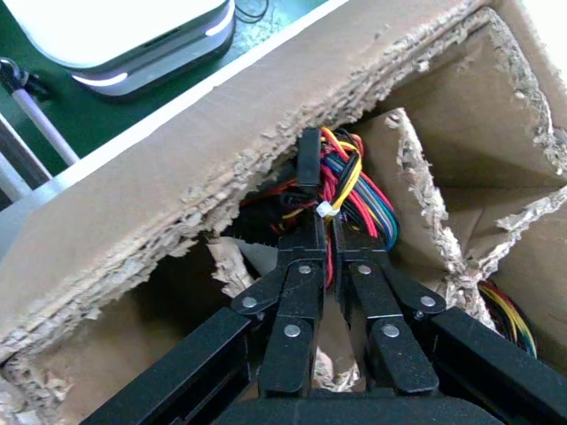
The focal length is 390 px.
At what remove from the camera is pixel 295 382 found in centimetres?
7.5

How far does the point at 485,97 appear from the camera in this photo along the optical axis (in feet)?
0.65

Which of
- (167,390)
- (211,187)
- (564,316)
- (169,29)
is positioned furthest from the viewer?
(169,29)

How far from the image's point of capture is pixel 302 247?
0.13 metres

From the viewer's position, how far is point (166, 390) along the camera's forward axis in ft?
0.25

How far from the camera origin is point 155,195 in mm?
148

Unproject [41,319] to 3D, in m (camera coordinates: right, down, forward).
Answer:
(-0.082, 0.036, 0.133)

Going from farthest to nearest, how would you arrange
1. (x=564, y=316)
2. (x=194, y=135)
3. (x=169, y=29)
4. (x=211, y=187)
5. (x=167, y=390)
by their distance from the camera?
(x=169, y=29), (x=564, y=316), (x=194, y=135), (x=211, y=187), (x=167, y=390)

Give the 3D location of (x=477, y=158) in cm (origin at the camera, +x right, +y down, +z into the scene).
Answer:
(11.9, -3.3, 23.0)

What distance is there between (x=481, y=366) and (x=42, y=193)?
0.36m

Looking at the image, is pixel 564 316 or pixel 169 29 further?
pixel 169 29

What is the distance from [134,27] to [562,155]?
2.223 ft

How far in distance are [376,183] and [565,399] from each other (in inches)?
5.33

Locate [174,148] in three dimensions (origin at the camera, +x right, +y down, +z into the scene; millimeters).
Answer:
(-50, -30, 181)

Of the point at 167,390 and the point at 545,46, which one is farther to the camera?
the point at 545,46

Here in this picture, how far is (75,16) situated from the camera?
64.0 centimetres

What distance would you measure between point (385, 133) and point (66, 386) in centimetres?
17.2

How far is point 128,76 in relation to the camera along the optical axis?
77.3 cm

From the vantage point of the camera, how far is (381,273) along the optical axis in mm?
113

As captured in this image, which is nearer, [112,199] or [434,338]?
[434,338]

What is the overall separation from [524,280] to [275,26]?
0.90 m

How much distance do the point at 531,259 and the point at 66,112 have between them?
0.90 m

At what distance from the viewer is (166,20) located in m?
0.67
